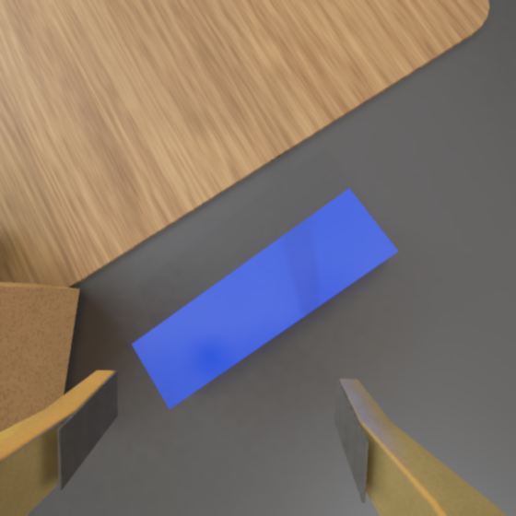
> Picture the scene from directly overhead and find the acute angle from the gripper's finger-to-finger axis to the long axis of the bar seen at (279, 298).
36 degrees
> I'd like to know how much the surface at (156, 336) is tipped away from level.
0 degrees
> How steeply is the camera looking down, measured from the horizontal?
78 degrees
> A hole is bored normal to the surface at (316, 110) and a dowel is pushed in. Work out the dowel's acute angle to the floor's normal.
0 degrees
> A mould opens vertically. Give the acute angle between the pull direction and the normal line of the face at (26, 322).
90 degrees
